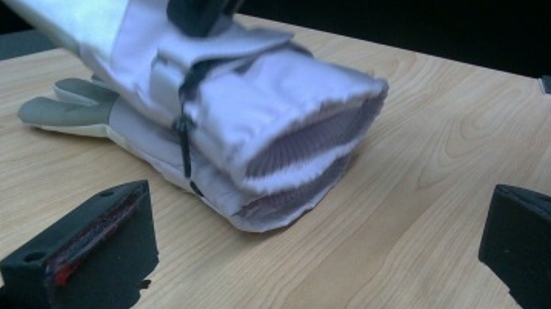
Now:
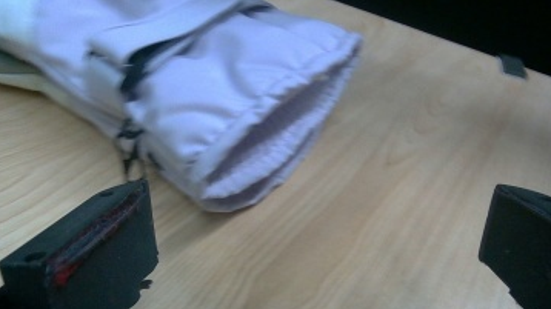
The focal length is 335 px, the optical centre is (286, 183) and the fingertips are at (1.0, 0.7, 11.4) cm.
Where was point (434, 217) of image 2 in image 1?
[468, 238]
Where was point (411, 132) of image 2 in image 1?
[444, 157]
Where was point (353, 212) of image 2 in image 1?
[382, 235]
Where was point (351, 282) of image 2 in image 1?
[380, 301]
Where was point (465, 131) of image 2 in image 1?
[502, 152]
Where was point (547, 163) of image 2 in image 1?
out of view
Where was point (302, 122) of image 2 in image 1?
[330, 151]
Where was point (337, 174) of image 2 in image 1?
[367, 199]
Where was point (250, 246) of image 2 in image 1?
[281, 267]
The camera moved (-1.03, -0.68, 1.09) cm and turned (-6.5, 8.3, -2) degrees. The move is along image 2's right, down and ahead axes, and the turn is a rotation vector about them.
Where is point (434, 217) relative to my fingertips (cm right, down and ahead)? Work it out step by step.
Match in image 1: (468, 238)
Lens distortion: small
Corrected for the turn = (468, 238) rotated by (6.5, -8.3, 2) degrees = (406, 202)
Parallax in x = 406 − 434 = -28 px
Pixels from centre = 406 − 286 = 120 px
Depth = (focal length × move right − pixels from centre × move ahead) / parallax = (335 × (-1.03) − 120 × 1.09) / (-28) = (-345.05 − 130.8) / (-28) = -475.85 / (-28) = 17.0 cm
Right of the camera = (x − centre x) × depth / focal length = (434 − 286) × 17.0 / 335 = 7.5 cm
Down from the camera = (y − centre y) × depth / focal length = (217 − 183) × 17.0 / 335 = 1.7 cm
From the fingertips = (right, down, depth) − fingertips = (7.5, 1.7, 17.0) − (1.0, 0.7, 11.4) = (6.5, 1.0, 5.6) cm
Between the fingers? no
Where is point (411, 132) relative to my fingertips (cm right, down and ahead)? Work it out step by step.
Match in image 1: (444, 157)
Lens distortion: small
Corrected for the turn = (444, 157) rotated by (6.5, -8.3, 2) degrees = (391, 125)
Parallax in x = 391 − 411 = -20 px
Pixels from centre = 391 − 286 = 105 px
Depth = (focal length × move right − pixels from centre × move ahead) / parallax = (335 × (-1.03) − 105 × 1.09) / (-20) = (-345.05 − 114.45) / (-20) = -459.5 / (-20) = 23.0 cm
Right of the camera = (x − centre x) × depth / focal length = (411 − 286) × 23.0 / 335 = 8.6 cm
Down from the camera = (y − centre y) × depth / focal length = (132 − 183) × 23.0 / 335 = -3.5 cm
From the fingertips = (right, down, depth) − fingertips = (8.6, -3.5, 23.0) − (1.0, 0.7, 11.4) = (7.6, -4.2, 11.6) cm
Between the fingers? no
